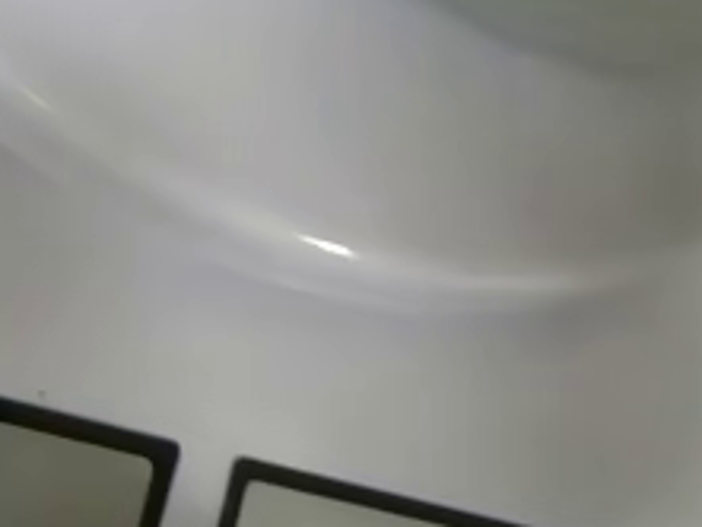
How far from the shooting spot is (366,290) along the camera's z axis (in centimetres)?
9.6

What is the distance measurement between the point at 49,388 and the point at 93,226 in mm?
15

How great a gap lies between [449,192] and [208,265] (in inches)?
0.94

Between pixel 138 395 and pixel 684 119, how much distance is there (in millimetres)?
63

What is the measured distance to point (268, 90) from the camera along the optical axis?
9.1 cm

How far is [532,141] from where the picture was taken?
10.2 centimetres

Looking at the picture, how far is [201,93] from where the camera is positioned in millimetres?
89

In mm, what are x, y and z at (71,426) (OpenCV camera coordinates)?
(-25, 15, 91)

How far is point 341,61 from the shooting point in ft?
0.307

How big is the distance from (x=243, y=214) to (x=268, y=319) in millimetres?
14

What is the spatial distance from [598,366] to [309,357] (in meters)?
0.036

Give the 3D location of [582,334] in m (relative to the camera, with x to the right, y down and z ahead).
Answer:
(0.026, 0.008, 0.118)

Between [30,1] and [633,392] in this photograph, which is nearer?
[30,1]

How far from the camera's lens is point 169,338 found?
0.096 m

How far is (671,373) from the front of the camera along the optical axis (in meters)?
0.123

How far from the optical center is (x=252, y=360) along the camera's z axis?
9.9 cm

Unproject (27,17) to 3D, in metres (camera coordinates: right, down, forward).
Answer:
(-0.026, -0.020, 0.084)

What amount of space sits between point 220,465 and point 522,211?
0.038 metres

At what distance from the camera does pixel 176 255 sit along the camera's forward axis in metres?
0.097
